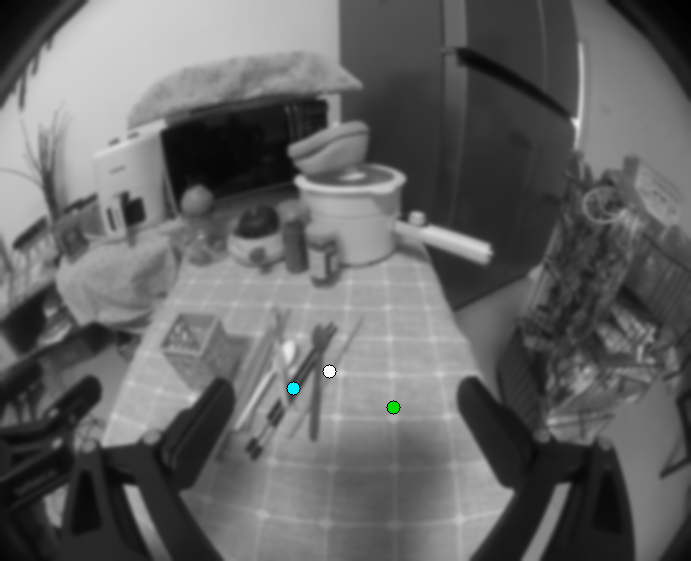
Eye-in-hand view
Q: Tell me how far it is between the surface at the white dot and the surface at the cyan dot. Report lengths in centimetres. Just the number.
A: 5.7
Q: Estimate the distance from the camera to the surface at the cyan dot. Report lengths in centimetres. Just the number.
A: 34.6
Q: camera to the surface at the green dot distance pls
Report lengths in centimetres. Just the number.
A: 32.4
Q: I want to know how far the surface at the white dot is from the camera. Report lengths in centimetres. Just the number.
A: 36.7
